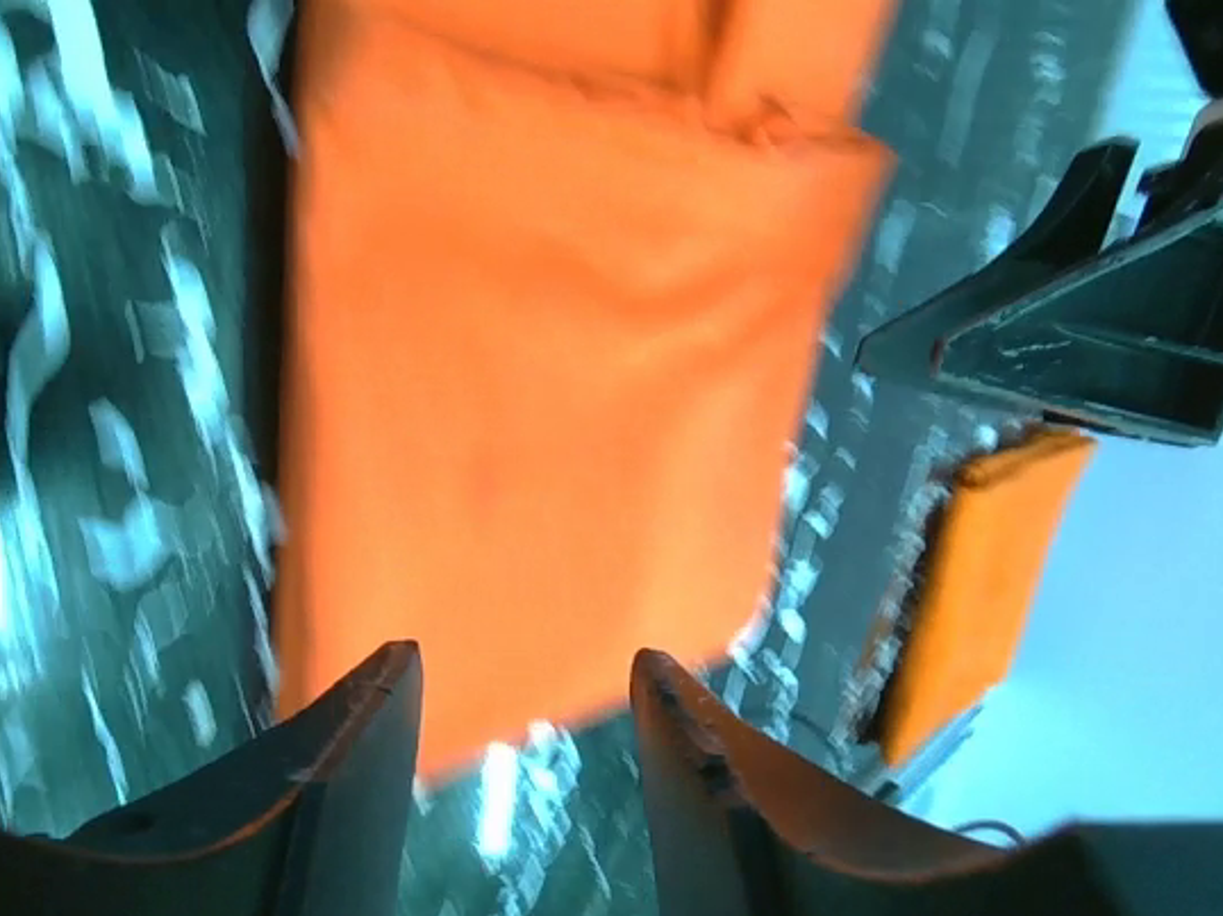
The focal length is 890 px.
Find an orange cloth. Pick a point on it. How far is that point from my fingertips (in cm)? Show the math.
Where the fingertips would meet: at (526, 669), depth: about 14.9 cm
Orange cloth: at (1001, 521), depth: about 58.1 cm
Forward = object depth - fingertip depth = 58.1 - 14.9 = 43.2 cm
Right of the fingertips: about 30.8 cm
Down from the fingertips: about -4.1 cm
Distance = sqrt(forward^2 + right^2 + down^2) = sqrt(43.2^2 + 30.8^2 + (-4.1)^2) = 53.2 cm
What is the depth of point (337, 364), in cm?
18.4
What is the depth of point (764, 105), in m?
0.25
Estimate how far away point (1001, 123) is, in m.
0.40
